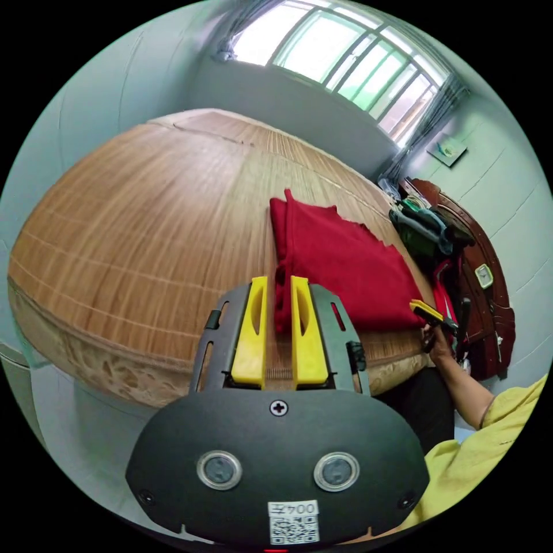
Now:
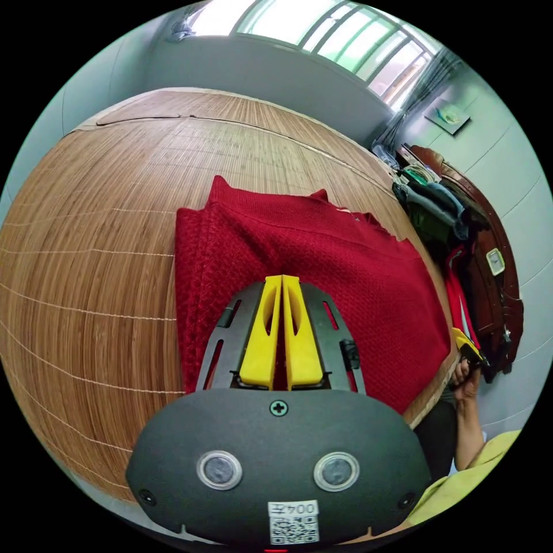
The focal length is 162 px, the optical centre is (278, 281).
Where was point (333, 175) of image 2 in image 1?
[341, 201]
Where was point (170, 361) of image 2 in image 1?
[268, 254]
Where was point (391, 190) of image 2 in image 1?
[387, 216]
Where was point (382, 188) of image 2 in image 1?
[379, 213]
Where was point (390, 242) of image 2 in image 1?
[376, 242]
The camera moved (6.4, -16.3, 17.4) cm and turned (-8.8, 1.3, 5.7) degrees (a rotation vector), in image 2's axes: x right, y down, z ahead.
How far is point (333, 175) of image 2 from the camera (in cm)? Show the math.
Same point in image 1: (341, 201)
Lens distortion: too large to triangulate
Depth by eye ≈ 38.2 cm
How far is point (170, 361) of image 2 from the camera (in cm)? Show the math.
Same point in image 1: (268, 254)
Lens distortion: too large to triangulate
Depth by eye ≈ 11.5 cm
